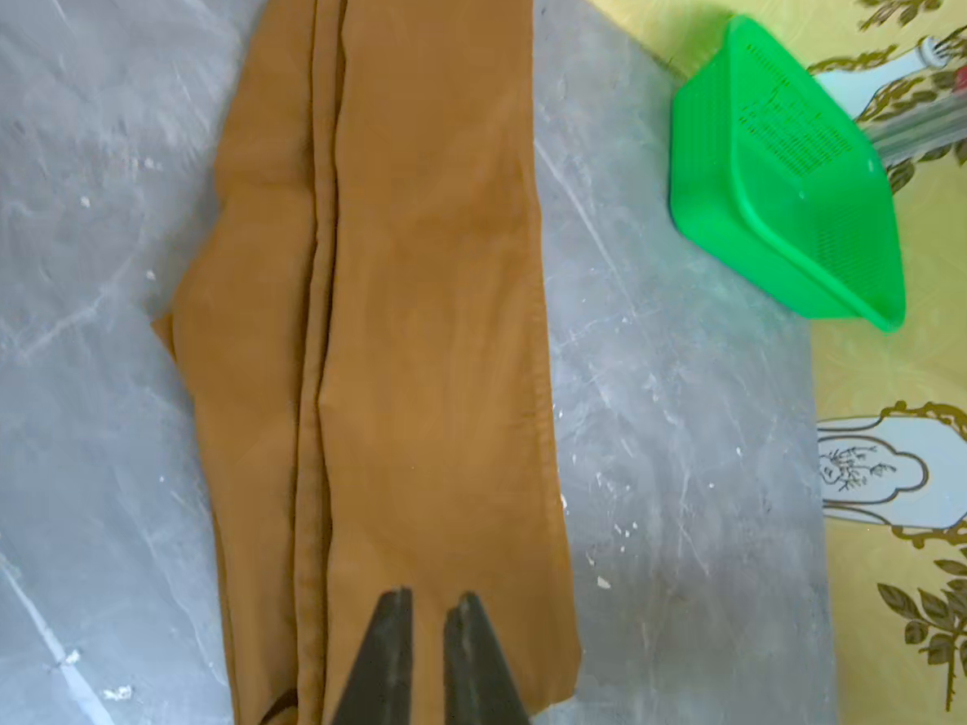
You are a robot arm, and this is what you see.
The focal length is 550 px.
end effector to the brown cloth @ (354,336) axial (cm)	23.6
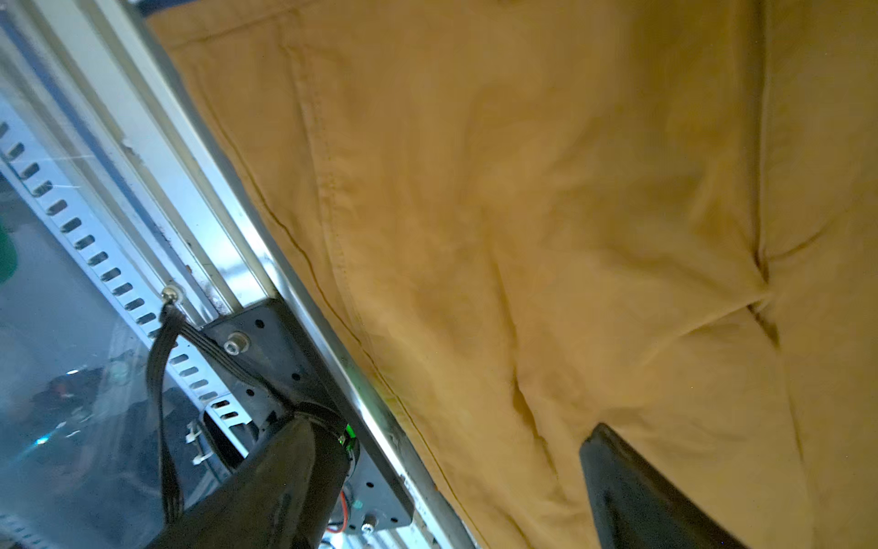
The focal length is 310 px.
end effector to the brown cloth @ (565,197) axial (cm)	7.5
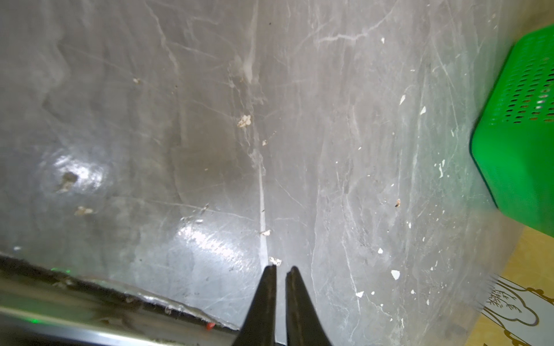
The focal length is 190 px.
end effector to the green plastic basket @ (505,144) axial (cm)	18.6
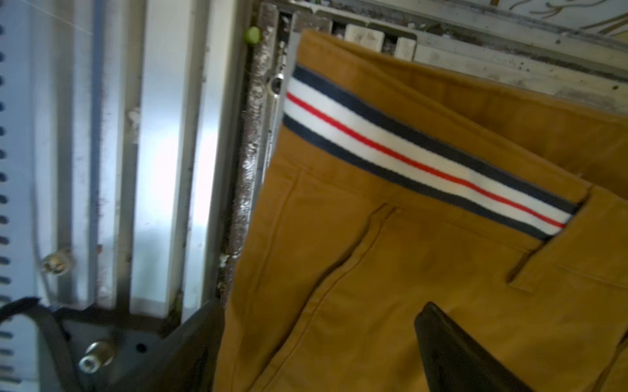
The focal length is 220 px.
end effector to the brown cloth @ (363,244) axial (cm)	1.3
